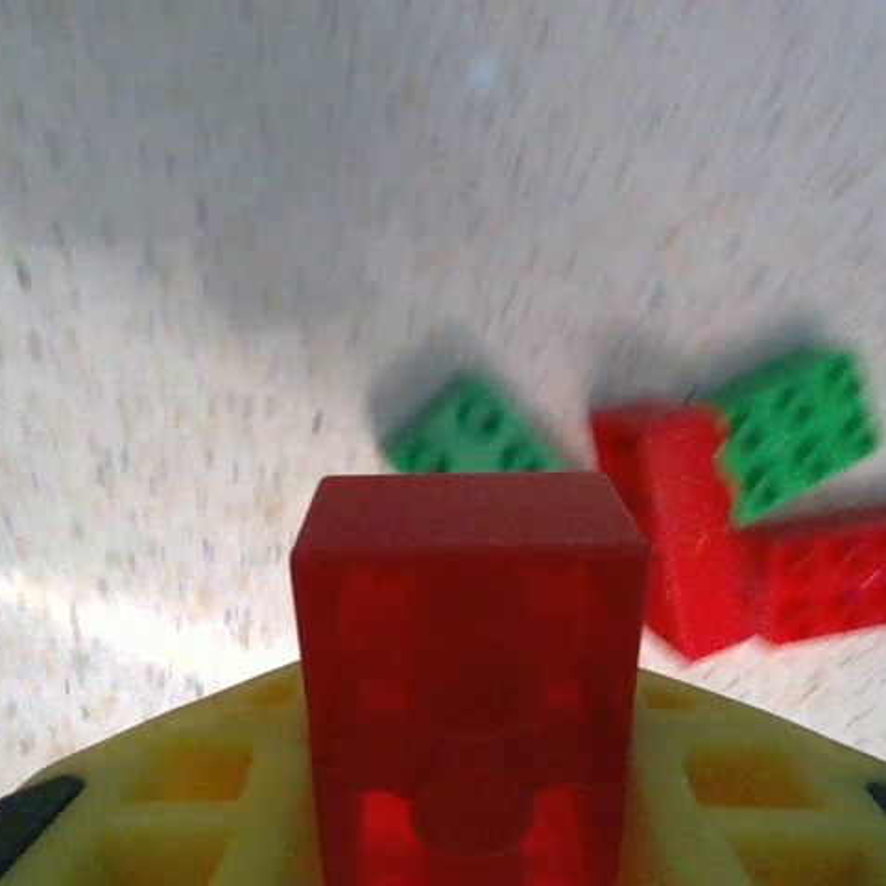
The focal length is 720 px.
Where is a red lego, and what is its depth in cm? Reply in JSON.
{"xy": [469, 604], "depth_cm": 6.0}
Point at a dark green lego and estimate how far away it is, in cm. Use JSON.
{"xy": [469, 432], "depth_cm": 17.0}
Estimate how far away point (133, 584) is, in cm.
17.6
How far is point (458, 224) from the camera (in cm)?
18.0
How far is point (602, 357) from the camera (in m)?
0.195
